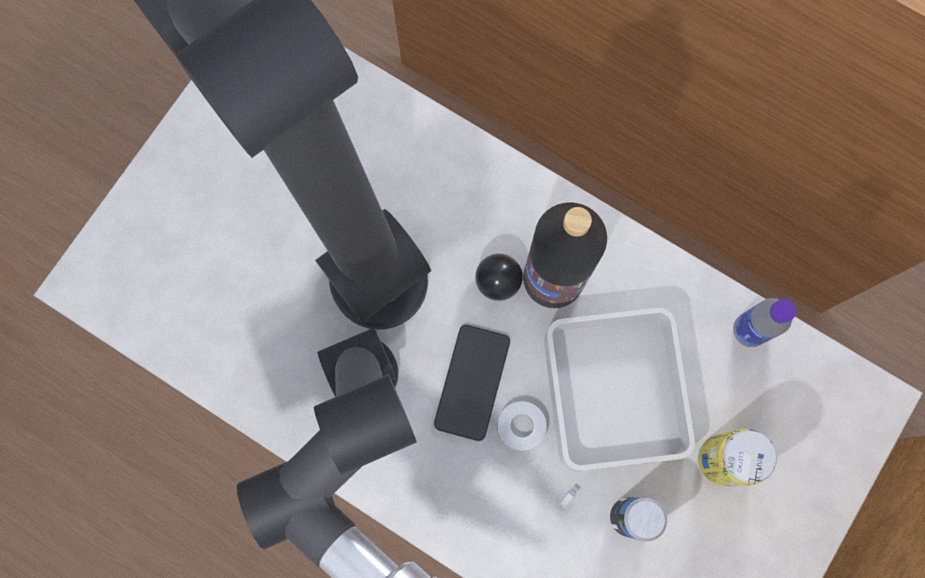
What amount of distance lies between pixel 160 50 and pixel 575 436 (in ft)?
5.242

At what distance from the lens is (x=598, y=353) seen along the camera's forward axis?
4.616 ft

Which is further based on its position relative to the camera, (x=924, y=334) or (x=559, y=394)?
(x=924, y=334)

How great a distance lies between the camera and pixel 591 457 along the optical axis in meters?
1.378

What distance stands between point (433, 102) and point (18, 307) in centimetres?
133.2

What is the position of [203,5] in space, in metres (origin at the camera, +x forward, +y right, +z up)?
(0.918, -0.237, 0.260)

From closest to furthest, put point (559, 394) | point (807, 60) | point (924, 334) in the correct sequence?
point (559, 394) → point (807, 60) → point (924, 334)

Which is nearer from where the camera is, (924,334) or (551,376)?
(551,376)

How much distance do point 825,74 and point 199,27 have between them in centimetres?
94.5

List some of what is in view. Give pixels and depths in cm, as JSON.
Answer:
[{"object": "ball", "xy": [498, 277], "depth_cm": 136.5}]

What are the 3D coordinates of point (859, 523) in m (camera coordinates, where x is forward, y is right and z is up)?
(1.637, 0.648, -0.383)

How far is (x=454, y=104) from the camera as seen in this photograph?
2.420 m

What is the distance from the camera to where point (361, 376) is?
3.580 feet

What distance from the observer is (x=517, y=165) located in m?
1.465

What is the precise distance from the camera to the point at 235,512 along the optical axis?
2229 mm

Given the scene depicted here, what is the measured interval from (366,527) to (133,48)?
1.284 m

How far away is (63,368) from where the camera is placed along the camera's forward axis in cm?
229.4

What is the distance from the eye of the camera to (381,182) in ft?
4.792
